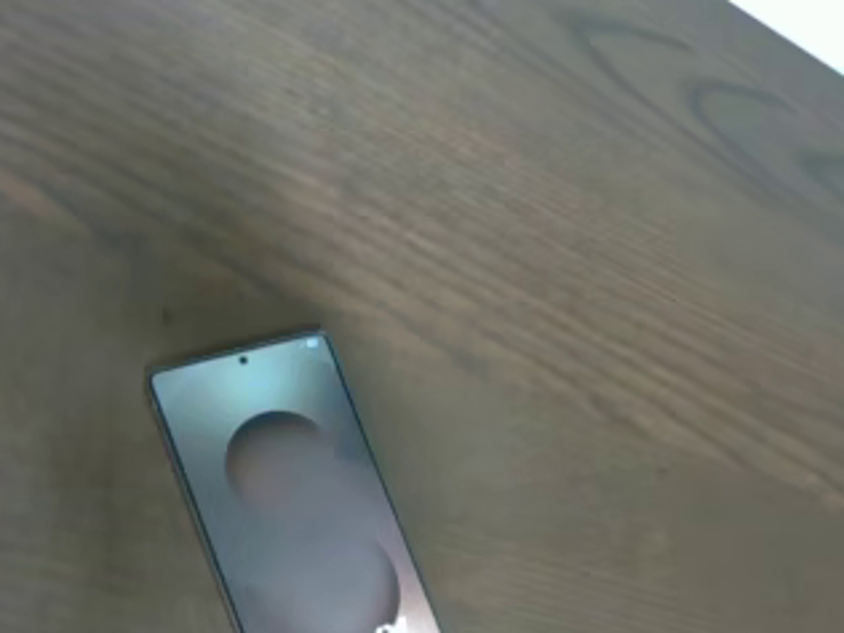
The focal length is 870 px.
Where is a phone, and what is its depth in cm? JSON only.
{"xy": [324, 588], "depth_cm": 34.1}
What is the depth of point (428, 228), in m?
0.43
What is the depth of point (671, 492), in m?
0.46
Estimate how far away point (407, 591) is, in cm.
35.7
